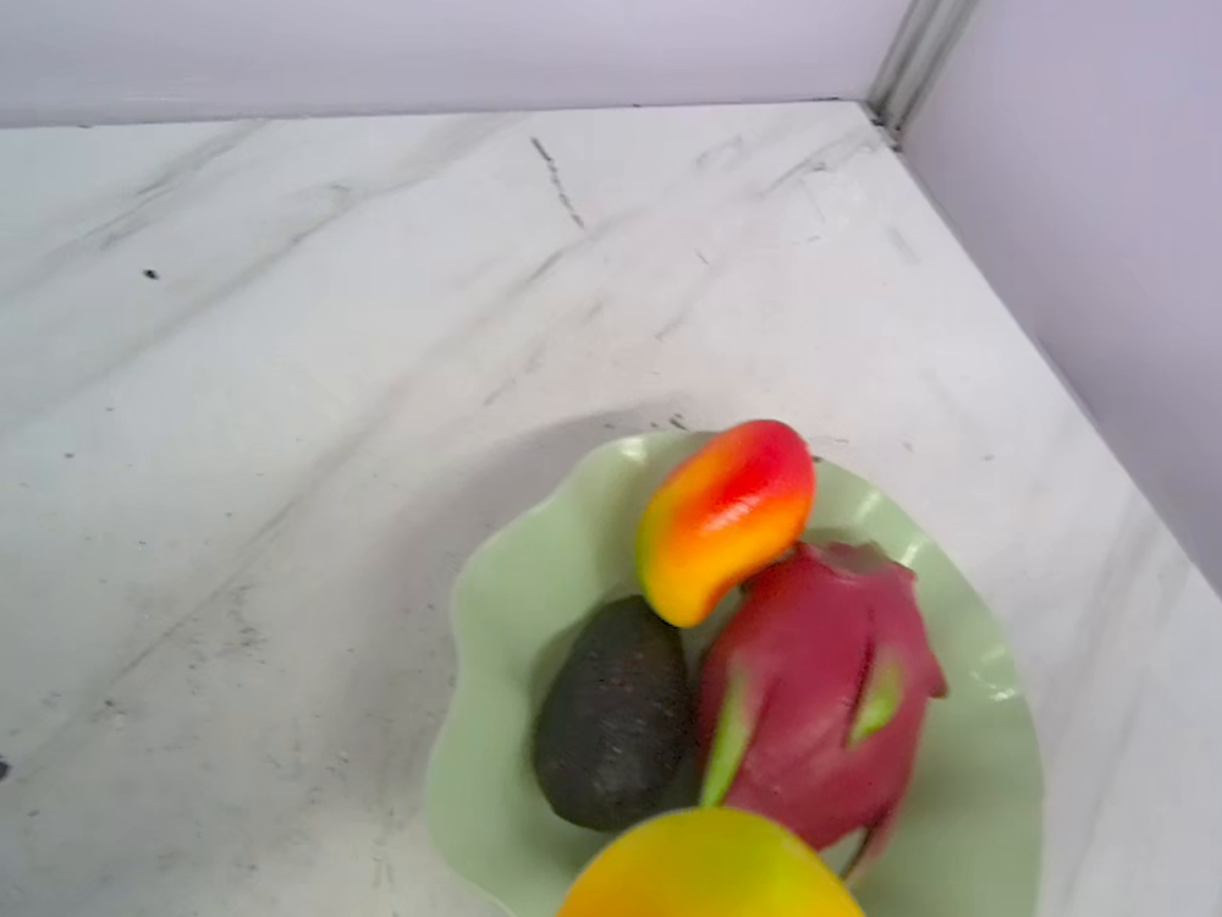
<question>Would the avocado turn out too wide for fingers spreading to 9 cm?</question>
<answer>No</answer>
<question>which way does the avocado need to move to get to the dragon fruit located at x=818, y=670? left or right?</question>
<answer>right</answer>
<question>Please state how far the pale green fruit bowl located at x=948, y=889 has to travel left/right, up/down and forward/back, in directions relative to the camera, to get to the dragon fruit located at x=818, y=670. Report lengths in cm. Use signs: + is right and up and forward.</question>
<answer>(-5.2, +8.0, -2.5)</answer>
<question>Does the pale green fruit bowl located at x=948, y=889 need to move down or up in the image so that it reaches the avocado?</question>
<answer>up</answer>
